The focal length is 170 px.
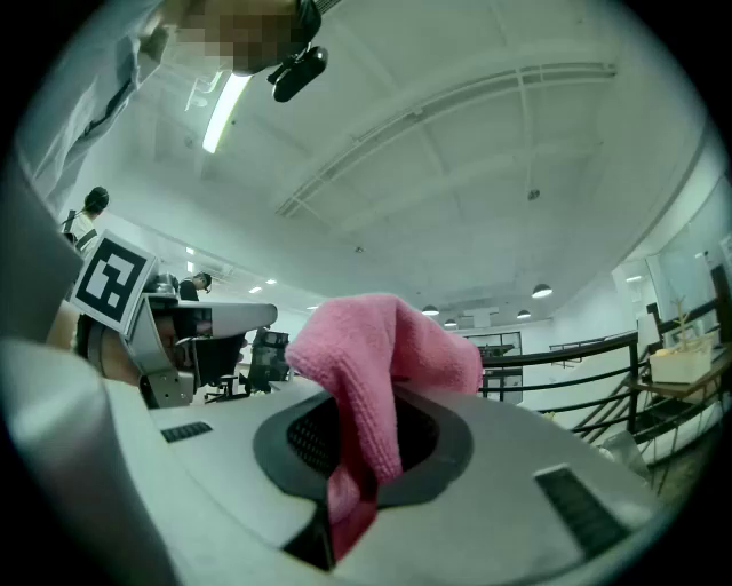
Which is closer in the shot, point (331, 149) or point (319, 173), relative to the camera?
point (331, 149)

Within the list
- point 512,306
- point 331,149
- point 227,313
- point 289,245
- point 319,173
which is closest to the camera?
point 227,313

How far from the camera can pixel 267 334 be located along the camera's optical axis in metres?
1.72

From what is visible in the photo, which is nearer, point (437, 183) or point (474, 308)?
point (437, 183)

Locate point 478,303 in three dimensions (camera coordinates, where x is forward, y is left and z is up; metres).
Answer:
(6.158, -4.368, -0.534)

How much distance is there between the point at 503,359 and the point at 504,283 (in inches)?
208.23

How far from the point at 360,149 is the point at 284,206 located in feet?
5.60

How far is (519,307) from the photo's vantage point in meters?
5.35

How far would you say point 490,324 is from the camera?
5.68m

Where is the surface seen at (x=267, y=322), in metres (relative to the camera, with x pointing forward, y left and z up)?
(0.167, 0.106, -0.034)

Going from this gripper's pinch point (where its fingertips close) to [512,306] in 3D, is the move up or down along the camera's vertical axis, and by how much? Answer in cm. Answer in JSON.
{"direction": "down", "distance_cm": 55.7}

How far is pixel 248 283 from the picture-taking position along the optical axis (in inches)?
252.99

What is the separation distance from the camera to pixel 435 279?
17.616 feet

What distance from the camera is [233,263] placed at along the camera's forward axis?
100.62 inches

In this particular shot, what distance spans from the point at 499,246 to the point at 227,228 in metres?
5.68

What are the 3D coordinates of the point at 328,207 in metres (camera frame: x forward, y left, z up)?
(3.069, 0.740, 1.569)

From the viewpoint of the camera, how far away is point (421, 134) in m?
1.72

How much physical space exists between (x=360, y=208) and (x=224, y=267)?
607.3 centimetres

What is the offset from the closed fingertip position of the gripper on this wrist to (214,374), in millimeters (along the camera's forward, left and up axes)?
(30, 154, -36)

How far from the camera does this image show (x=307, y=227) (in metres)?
3.43

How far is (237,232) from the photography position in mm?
2532

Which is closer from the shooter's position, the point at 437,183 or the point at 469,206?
the point at 437,183

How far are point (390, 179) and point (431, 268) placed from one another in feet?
9.96

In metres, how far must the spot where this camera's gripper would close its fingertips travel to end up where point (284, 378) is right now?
1.83

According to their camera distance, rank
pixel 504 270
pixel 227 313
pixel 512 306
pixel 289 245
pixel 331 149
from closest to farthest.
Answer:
pixel 227 313, pixel 331 149, pixel 289 245, pixel 504 270, pixel 512 306

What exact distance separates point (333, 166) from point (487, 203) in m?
2.72

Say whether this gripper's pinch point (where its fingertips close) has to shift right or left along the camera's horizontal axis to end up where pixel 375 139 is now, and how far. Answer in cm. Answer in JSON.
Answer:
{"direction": "right", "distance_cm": 10.4}
